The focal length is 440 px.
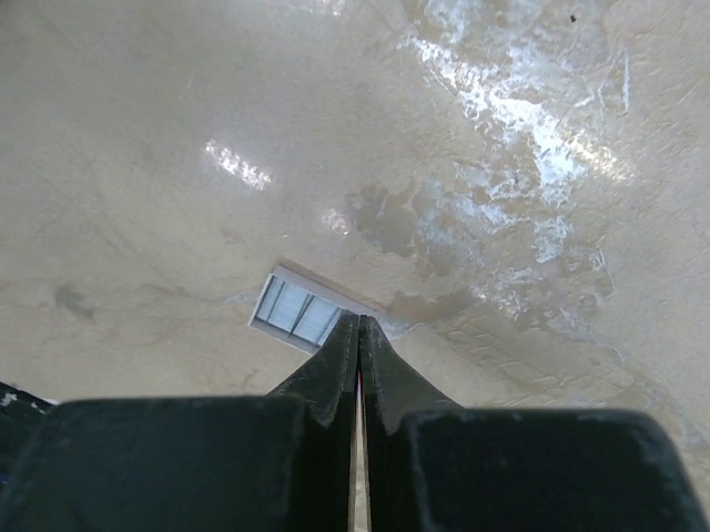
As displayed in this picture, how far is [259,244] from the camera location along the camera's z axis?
20.2cm

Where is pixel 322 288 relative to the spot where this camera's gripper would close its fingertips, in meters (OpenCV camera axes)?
(-0.018, -0.010, 0.058)

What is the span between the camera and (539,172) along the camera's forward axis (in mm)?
181

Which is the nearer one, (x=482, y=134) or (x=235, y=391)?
(x=482, y=134)

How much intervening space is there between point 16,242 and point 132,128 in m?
0.088

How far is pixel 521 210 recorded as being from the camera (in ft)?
0.613

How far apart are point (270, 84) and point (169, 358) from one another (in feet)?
0.479

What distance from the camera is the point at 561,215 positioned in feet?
0.611

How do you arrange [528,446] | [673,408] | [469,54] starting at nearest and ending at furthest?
1. [528,446]
2. [469,54]
3. [673,408]

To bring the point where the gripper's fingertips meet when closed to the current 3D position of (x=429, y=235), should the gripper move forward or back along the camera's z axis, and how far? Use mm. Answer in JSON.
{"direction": "forward", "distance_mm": 44}

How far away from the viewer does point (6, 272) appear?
0.217 metres

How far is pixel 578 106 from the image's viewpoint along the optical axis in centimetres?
17.1

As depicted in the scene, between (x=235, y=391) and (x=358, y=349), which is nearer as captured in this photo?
(x=358, y=349)

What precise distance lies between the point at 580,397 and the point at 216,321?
7.30 inches

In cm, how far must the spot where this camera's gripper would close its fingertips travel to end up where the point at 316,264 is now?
6.1

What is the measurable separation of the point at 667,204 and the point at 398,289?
119 millimetres

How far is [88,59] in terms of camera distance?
0.179 meters

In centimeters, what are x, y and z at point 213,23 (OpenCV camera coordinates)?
(-6.0, -9.9, 17.1)

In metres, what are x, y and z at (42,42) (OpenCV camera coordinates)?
(-0.133, -0.095, 0.179)

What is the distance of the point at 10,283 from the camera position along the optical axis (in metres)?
0.219

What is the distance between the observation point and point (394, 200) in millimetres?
190

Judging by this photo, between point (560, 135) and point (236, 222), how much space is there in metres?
0.143

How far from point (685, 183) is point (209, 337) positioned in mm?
226

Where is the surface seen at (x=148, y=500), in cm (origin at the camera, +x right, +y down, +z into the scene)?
(-1.5, 1.6, 2.9)

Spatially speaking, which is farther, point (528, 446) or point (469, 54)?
point (469, 54)

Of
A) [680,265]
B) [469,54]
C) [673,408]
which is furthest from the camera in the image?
[673,408]

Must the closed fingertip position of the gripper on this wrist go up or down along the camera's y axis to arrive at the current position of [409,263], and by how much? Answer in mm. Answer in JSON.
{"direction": "up", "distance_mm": 22}
